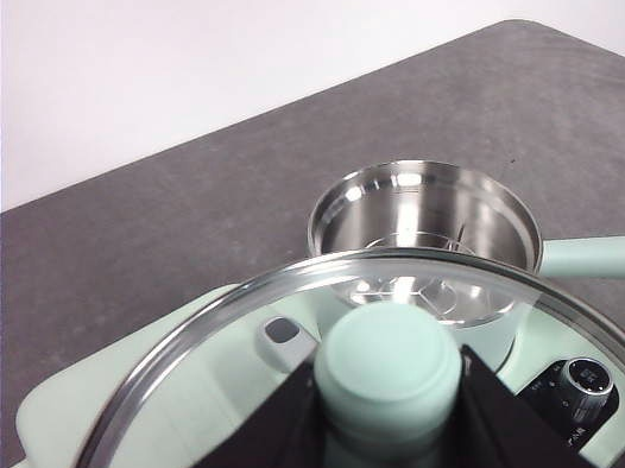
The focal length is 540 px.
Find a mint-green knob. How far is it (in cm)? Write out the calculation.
Pixel: (389, 362)
Opposite edges: (354, 441), (420, 309)
Apparent size = √((420 - 354)² + (441 - 309)²) = 148 px
Physical size ≈ 3.1 cm
Depth = focal length · physical size / apparent size = 540 · 3.1 / 148 = 11.3 cm
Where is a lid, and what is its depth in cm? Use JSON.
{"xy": [579, 373], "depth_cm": 36.1}
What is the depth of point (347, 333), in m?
0.114
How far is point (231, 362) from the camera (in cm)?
35.0
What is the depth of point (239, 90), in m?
0.690
